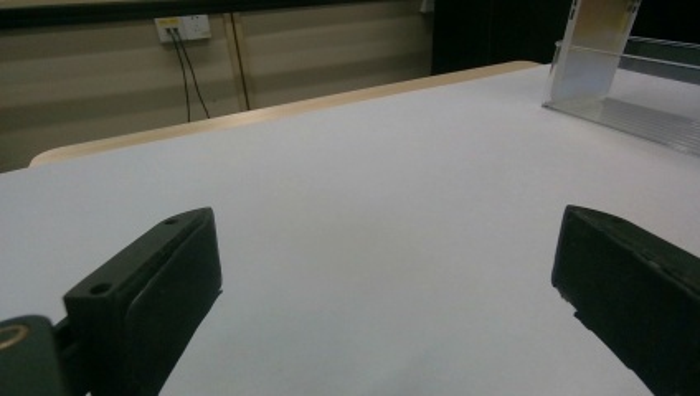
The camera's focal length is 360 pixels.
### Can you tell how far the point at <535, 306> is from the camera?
roughly 7.5 inches

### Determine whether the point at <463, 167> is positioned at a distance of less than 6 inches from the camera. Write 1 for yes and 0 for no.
0

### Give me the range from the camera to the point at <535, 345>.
roughly 6.8 inches

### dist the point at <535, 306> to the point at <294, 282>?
roughly 5.3 inches

